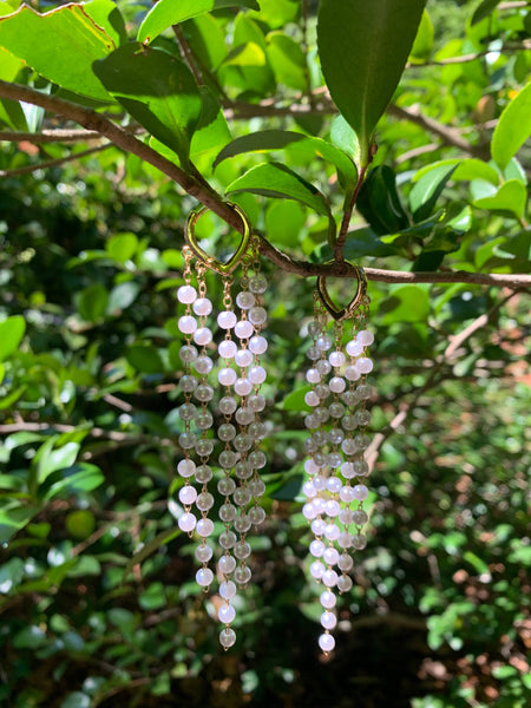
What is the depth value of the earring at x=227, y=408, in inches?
approximately 9.4 inches
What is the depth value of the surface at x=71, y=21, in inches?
approximately 7.6 inches
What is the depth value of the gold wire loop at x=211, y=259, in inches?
approximately 9.0 inches
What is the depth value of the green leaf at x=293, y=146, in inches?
approximately 8.3 inches
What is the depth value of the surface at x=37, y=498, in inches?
approximately 11.6 inches
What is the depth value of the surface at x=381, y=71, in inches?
approximately 7.6 inches
